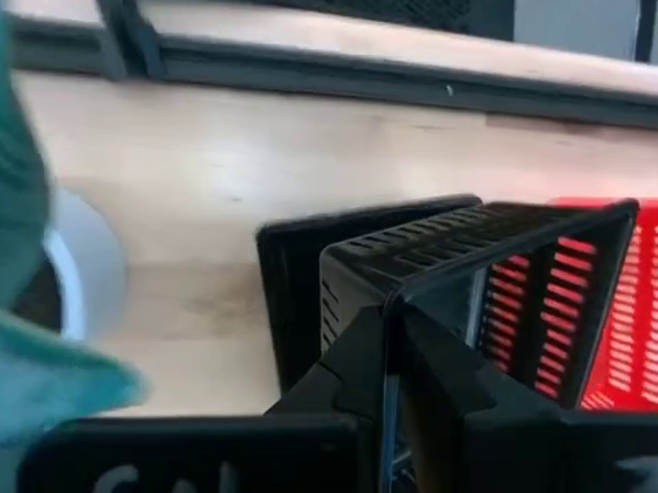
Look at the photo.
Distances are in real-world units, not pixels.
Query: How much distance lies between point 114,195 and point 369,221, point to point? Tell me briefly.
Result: roughly 0.14 meters
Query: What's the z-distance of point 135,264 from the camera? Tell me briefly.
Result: Point 135,264 sits about 0.24 meters away.
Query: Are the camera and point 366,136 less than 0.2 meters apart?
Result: no
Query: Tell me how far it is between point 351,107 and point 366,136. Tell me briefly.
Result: About 0.02 meters, straight-line.
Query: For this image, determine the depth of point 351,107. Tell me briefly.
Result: Its depth is about 0.26 meters.
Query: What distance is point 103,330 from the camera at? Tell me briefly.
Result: The camera is 0.23 meters from point 103,330.
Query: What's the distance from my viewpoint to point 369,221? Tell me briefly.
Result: 0.26 meters from the camera.
